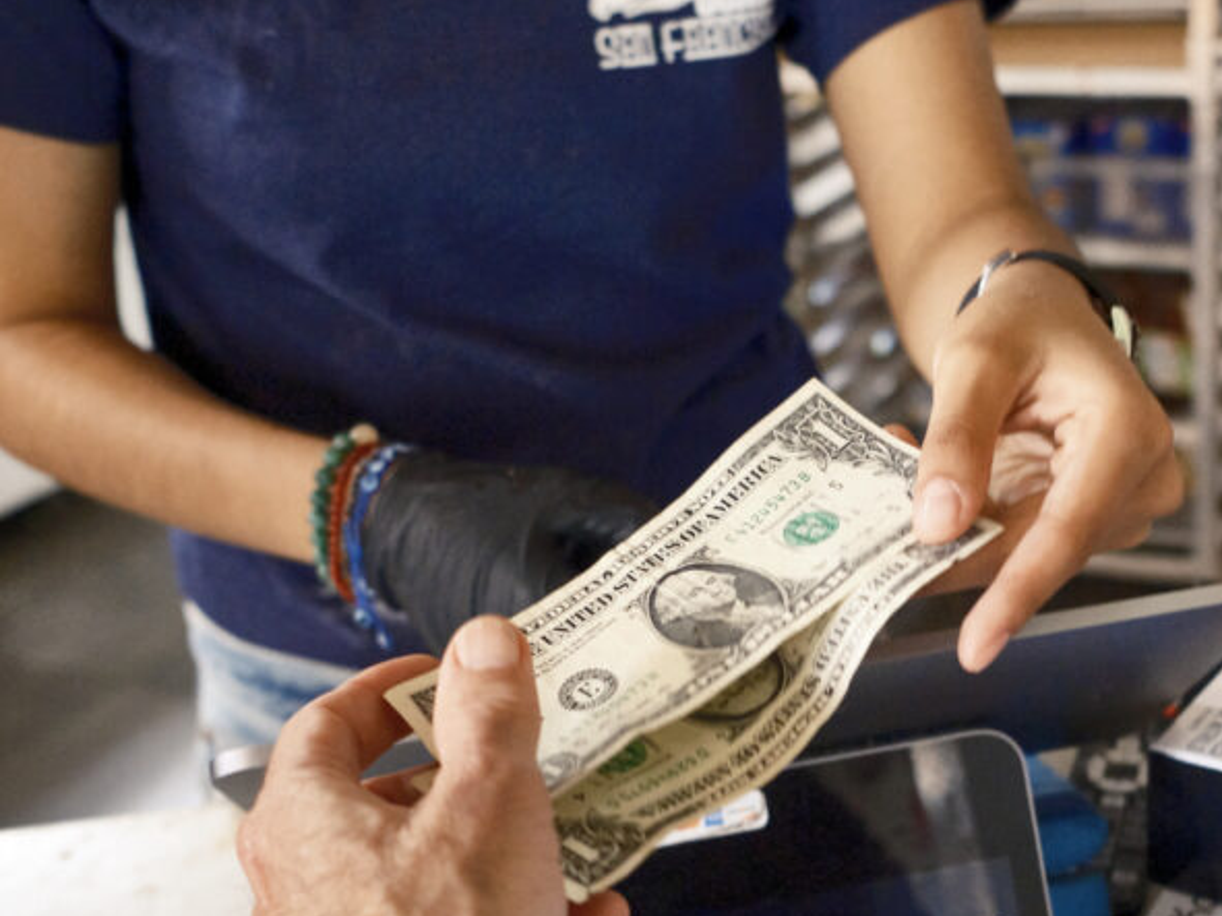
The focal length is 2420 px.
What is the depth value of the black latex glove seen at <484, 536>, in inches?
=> 40.0 in
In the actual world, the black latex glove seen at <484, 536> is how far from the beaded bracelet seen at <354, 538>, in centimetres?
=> 9.9 cm
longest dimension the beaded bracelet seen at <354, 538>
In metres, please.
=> 0.088 m
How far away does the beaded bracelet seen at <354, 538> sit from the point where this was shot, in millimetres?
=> 1088 mm
